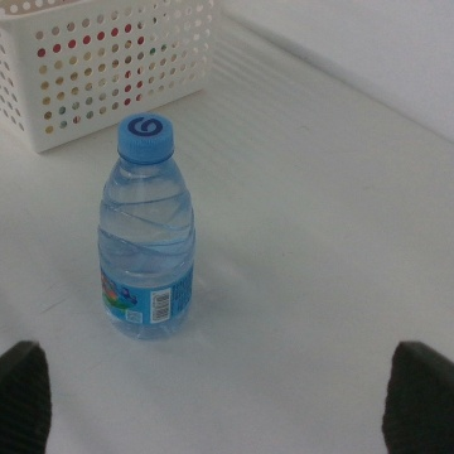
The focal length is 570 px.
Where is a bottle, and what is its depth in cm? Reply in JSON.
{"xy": [145, 207], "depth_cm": 32.6}
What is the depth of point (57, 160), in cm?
57.7
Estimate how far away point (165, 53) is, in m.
0.61
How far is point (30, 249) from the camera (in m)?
0.48
